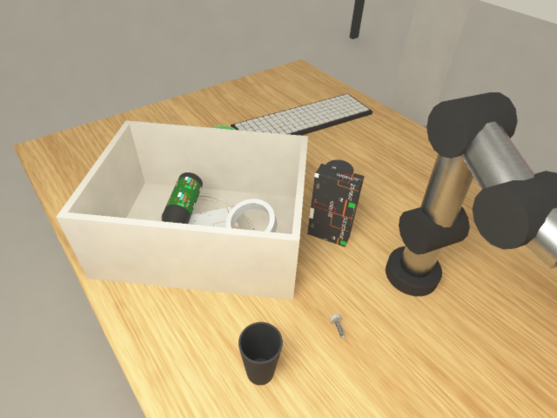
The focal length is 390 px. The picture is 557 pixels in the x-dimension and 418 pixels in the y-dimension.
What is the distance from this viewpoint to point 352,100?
4.157 ft

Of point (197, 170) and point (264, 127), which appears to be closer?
point (197, 170)

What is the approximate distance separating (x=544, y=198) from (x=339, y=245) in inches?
17.30

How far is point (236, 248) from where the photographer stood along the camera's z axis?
649 mm

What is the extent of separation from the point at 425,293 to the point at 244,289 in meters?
0.344

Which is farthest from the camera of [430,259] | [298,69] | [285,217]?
[298,69]

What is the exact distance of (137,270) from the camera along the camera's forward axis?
72.1 centimetres

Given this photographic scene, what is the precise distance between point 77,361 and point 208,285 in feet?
2.829

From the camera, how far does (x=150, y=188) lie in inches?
37.27

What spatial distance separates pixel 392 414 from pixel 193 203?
498 millimetres

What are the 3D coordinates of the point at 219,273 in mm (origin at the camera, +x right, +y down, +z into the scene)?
(-106, 115, 701)

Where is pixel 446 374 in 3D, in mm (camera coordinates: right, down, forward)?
(279, 275, 646)

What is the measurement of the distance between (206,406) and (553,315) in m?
0.652

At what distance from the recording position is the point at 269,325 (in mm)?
589

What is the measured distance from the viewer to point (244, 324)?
2.292 ft

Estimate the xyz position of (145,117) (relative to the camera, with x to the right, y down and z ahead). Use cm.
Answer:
(-40.2, -27.5, 117.9)

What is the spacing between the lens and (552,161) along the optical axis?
2.213 m

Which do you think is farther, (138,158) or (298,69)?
(298,69)

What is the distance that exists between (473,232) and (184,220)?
2.093 feet

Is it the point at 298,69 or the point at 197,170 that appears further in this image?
the point at 298,69

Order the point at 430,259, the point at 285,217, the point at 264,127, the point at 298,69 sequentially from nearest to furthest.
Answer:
1. the point at 430,259
2. the point at 285,217
3. the point at 264,127
4. the point at 298,69

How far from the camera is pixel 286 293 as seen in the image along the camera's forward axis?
0.726m

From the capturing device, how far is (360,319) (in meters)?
0.714
